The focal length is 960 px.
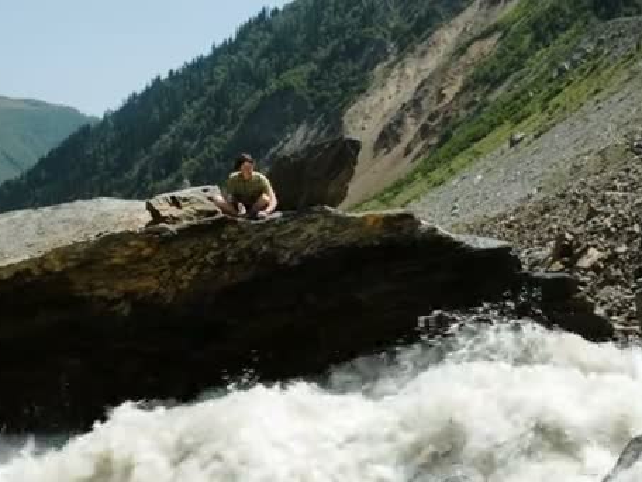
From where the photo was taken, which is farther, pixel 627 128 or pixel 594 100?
pixel 594 100

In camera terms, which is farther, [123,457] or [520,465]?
[123,457]

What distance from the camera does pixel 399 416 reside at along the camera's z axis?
555 inches

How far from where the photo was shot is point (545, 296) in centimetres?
1855

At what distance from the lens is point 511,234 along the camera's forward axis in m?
31.3

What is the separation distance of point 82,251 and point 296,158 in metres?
5.02

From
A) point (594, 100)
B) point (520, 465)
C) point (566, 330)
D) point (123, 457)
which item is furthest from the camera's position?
point (594, 100)

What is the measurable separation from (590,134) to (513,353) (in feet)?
113

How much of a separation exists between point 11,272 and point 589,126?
131 feet

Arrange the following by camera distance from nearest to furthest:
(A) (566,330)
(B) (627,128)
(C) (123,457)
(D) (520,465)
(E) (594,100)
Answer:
(D) (520,465) < (C) (123,457) < (A) (566,330) < (B) (627,128) < (E) (594,100)

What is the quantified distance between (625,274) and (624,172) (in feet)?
37.6

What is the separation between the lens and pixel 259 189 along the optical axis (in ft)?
60.4

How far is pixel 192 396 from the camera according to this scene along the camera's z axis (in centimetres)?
1847

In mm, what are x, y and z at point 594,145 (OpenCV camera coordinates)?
(12441, -4320, 44175)

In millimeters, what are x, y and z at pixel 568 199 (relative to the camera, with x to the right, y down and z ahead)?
(8191, -1378, 32209)

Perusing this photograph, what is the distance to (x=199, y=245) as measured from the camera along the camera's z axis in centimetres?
1796

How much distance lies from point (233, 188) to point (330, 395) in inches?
178

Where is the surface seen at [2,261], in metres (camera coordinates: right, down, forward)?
(-6.22, 0.40, 18.65)

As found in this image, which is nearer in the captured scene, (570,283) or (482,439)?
(482,439)

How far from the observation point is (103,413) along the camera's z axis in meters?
18.8

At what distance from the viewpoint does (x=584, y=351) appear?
16175mm

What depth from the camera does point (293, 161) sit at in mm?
20335

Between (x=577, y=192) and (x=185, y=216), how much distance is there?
17.9 metres
